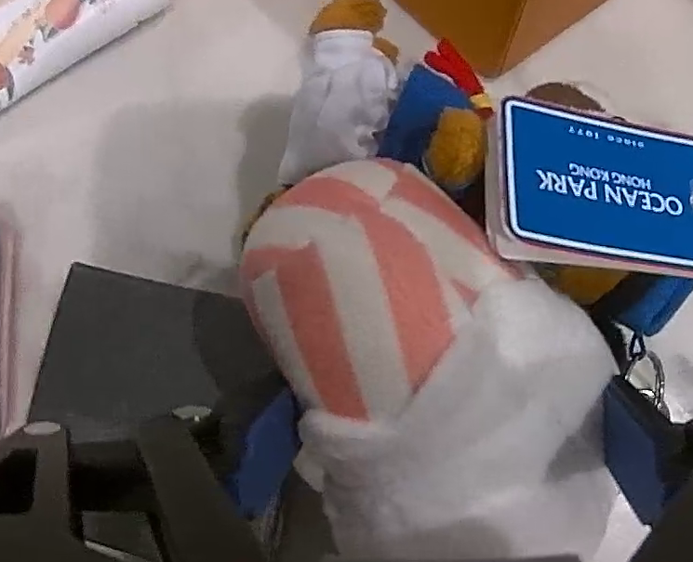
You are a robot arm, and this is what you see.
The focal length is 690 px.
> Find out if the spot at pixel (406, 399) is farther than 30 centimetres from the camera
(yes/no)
No.
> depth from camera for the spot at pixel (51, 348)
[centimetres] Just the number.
17.5
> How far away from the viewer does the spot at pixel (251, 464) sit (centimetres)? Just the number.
10.9
